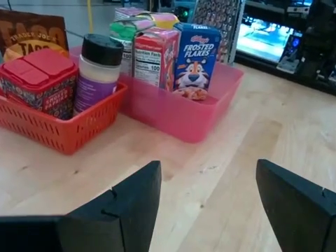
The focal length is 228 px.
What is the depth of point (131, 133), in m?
0.315
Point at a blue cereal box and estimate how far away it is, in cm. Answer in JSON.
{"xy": [195, 52], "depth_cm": 36.9}
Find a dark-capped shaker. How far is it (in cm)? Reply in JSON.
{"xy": [97, 70], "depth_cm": 25.9}
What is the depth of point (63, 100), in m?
0.267
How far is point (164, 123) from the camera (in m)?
0.316
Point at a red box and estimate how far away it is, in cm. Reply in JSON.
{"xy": [37, 80], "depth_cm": 22.6}
